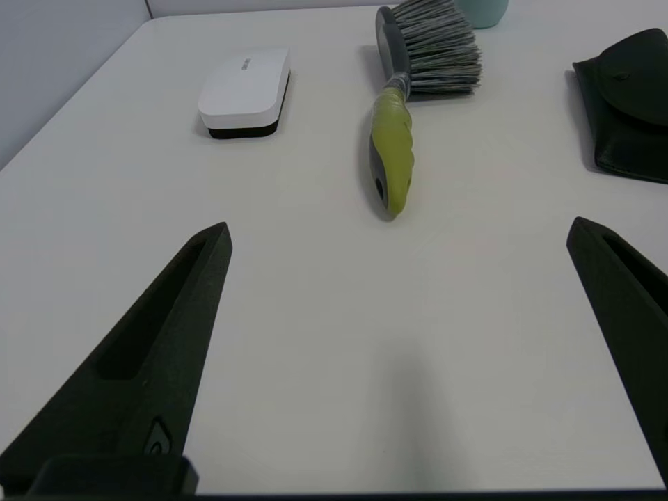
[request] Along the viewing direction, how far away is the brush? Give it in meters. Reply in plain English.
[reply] Somewhere near 0.305 m.
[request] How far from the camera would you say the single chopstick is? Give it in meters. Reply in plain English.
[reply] No single chopstick in view, so I can't say.
